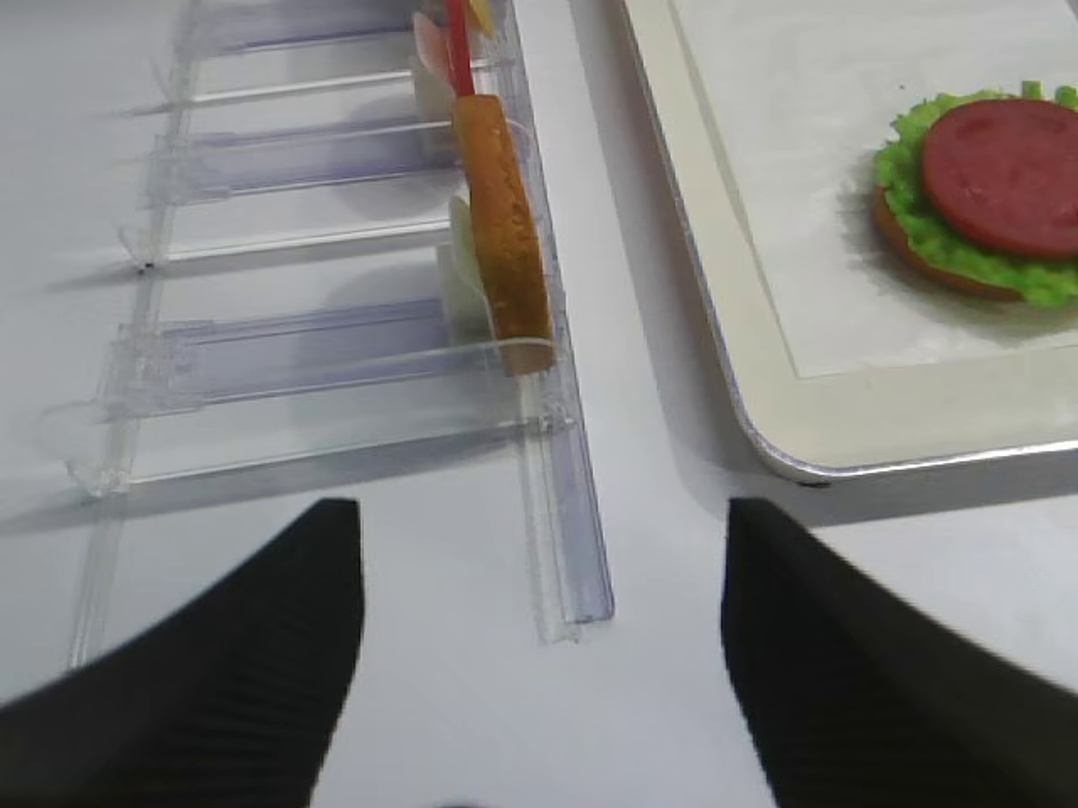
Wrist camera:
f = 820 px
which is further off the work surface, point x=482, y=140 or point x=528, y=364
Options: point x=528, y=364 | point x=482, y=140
point x=482, y=140
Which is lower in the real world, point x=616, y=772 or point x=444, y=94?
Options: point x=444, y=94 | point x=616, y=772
point x=616, y=772
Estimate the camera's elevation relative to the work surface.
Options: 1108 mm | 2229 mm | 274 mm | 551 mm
274 mm
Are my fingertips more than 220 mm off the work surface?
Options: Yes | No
No
